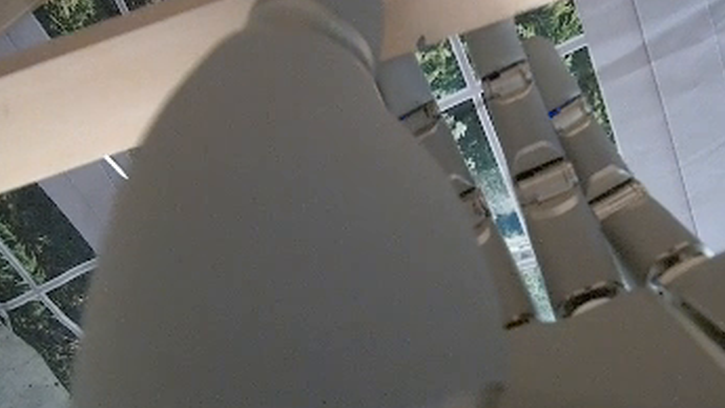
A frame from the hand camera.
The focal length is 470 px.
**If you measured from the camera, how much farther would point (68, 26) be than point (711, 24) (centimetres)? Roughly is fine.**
Point (68, 26) sits 23 centimeters further back.

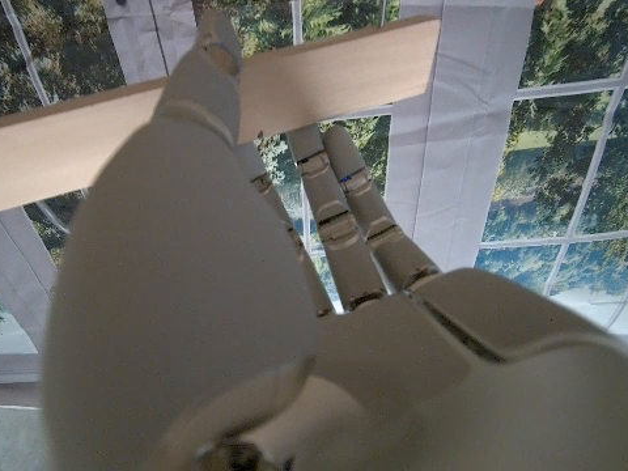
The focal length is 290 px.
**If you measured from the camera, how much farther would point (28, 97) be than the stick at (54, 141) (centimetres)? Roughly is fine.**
Point (28, 97) sits 23 centimeters further back.

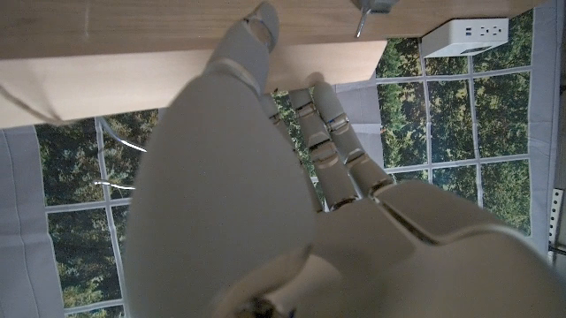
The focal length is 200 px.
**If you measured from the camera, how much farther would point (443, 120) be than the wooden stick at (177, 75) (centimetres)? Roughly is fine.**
Point (443, 120) sits 37 centimeters further back.

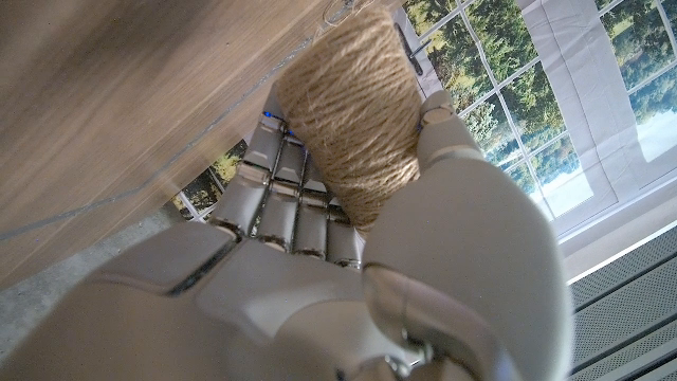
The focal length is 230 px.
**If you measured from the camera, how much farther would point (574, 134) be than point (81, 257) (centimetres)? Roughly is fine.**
Point (574, 134) sits 16 centimeters further back.

